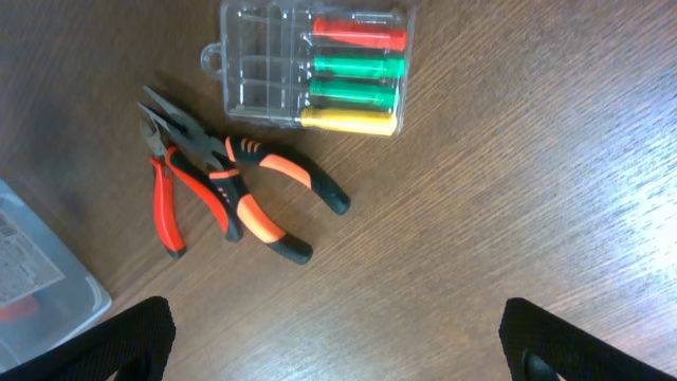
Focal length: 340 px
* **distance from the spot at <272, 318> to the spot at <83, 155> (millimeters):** 208
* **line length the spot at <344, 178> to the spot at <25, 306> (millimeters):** 275
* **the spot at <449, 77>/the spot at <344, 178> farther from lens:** spot at <344, 178>
